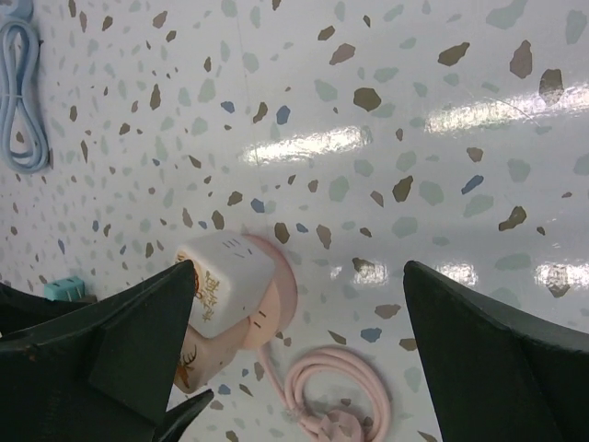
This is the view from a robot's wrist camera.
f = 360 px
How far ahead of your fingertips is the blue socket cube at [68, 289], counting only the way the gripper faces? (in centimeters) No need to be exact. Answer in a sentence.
The fingertips would draw level with the blue socket cube at [68, 289] after a forward move of 15 centimeters.

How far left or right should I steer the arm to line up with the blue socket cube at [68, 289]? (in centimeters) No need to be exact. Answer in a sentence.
Compared with the fingertips, the blue socket cube at [68, 289] sits off to the side by 29 centimeters left.

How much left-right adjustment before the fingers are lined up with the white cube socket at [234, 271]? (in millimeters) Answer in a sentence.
The TCP must translate sideways to align with the white cube socket at [234, 271], by 45 millimeters left.

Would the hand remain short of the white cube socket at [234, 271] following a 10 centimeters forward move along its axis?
no

